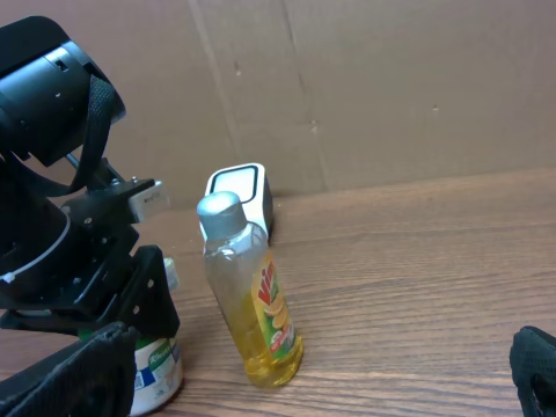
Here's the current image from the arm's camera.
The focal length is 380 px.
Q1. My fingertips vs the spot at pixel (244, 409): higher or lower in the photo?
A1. Higher

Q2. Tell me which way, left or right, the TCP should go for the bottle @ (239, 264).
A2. Left

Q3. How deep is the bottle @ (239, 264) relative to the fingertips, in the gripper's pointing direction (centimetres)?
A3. Roughly 15.0 centimeters

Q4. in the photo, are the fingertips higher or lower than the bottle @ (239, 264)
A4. Lower

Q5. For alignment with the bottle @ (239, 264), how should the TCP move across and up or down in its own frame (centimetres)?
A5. Left: 6.6 centimeters and down: 7.5 centimeters

